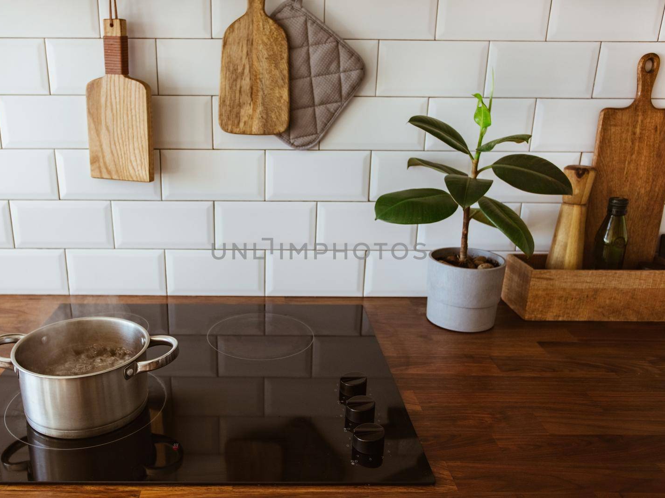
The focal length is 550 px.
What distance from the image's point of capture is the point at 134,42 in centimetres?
97

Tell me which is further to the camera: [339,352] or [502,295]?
[502,295]

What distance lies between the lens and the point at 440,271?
97cm

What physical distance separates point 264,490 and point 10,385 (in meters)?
0.42

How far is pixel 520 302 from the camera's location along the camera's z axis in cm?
105

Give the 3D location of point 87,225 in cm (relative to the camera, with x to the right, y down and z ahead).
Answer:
(-48, -5, 106)

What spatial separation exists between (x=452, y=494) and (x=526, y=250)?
0.38 metres

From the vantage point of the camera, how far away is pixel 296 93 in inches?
39.6

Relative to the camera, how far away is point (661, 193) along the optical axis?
1.11 meters

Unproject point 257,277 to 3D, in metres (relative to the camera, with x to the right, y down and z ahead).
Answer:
(-0.15, 0.06, 1.11)

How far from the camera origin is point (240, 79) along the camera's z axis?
0.98 meters

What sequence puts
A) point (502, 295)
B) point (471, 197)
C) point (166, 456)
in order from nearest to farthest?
point (166, 456)
point (471, 197)
point (502, 295)

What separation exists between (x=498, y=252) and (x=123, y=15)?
2.75ft

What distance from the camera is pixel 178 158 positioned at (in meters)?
1.04

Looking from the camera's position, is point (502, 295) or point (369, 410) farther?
point (502, 295)

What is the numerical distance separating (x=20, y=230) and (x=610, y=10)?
1.17 m

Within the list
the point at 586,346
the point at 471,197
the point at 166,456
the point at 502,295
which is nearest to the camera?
the point at 166,456

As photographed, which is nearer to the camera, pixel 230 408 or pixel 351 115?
pixel 230 408

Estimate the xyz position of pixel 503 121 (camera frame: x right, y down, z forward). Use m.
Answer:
(0.32, -0.24, 1.06)

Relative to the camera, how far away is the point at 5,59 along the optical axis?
3.16ft

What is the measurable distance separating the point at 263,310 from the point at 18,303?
0.47 m

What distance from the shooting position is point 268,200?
42.2 inches

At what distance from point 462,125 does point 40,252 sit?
0.85m
